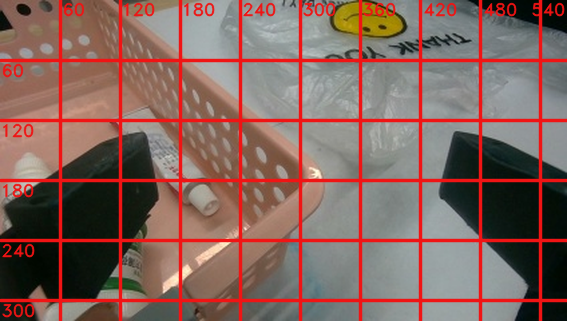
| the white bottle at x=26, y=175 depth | 17.4 cm |
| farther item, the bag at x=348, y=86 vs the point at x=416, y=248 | The bag at x=348, y=86 |
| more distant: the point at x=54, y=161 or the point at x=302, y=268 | The point at x=54, y=161 |
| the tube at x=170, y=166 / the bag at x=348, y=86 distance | 20.0 cm |
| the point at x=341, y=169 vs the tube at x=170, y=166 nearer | The tube at x=170, y=166 |
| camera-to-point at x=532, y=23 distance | 43.4 cm |
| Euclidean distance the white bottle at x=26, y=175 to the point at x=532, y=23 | 62.9 cm |
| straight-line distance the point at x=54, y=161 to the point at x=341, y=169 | 21.7 cm |
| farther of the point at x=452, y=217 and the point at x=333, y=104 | The point at x=333, y=104 |
